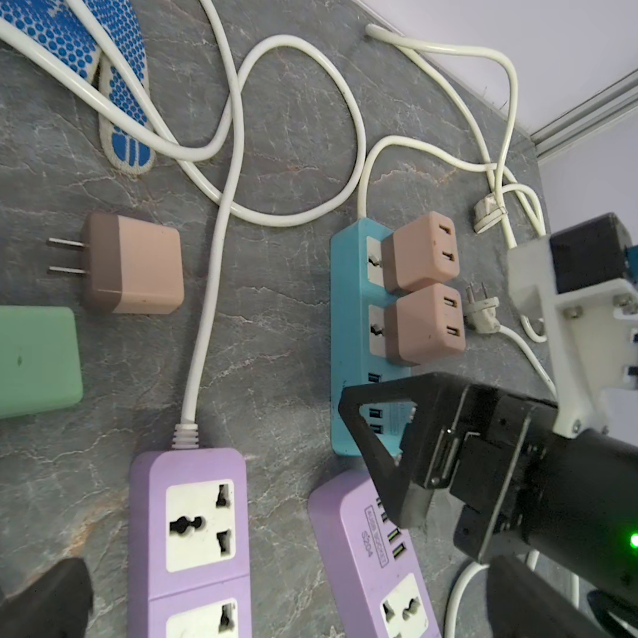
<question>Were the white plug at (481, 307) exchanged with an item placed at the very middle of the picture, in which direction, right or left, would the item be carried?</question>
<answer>Right</answer>
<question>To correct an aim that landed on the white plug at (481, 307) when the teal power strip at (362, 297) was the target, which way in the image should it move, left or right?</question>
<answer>Left</answer>
